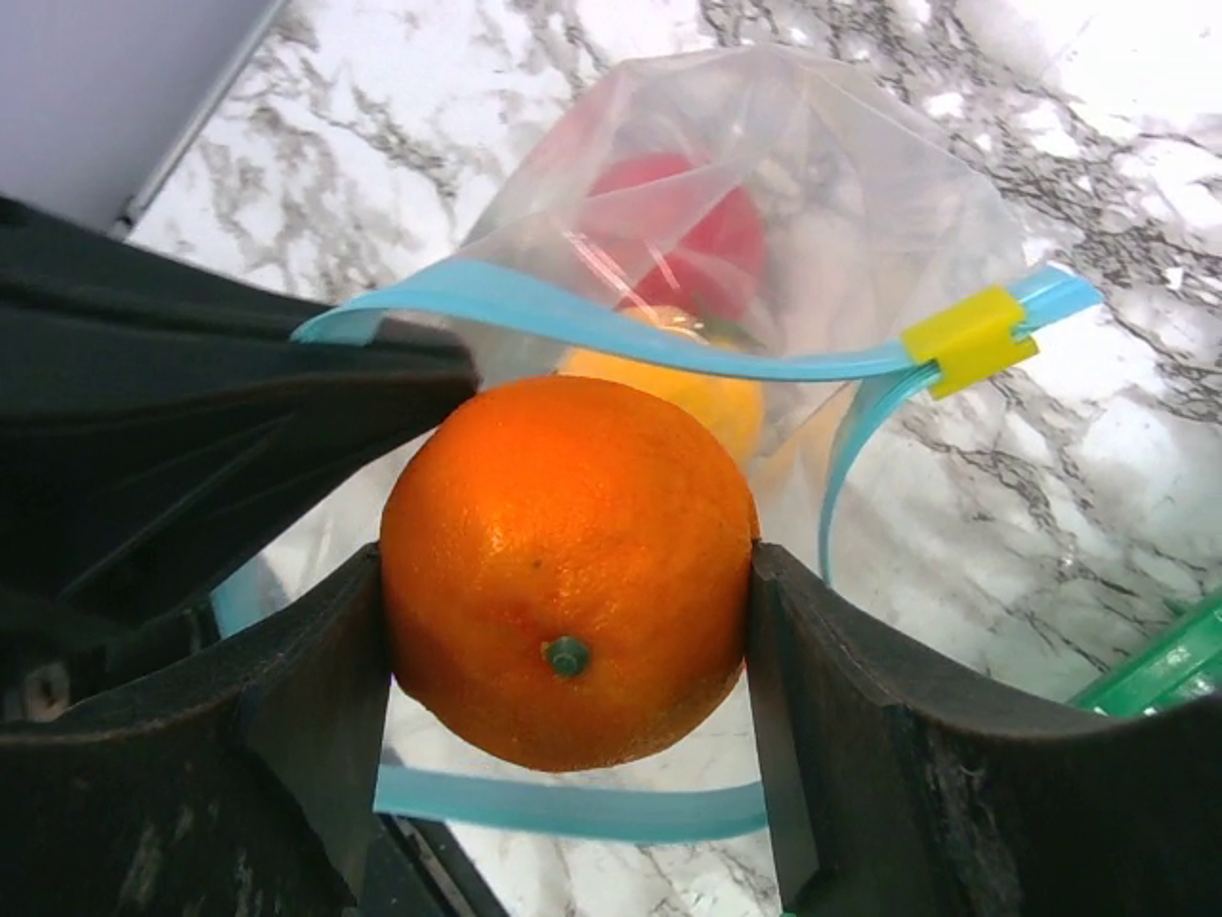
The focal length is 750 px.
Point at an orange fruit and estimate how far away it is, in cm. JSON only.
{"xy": [569, 526], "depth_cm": 11.6}
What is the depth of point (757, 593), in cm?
12.8
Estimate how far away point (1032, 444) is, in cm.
29.2
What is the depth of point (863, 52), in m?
0.324
